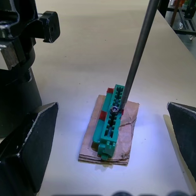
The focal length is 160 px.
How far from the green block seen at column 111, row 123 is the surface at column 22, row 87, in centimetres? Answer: About 5.2 centimetres
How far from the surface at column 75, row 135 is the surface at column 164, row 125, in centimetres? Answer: About 5.9 centimetres
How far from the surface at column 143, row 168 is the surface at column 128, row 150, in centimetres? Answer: About 1.3 centimetres
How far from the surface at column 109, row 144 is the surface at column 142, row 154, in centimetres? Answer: About 2.4 centimetres
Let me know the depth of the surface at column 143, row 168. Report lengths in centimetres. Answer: About 8.7 centimetres
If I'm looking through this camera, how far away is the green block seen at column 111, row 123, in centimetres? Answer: About 9.4 centimetres
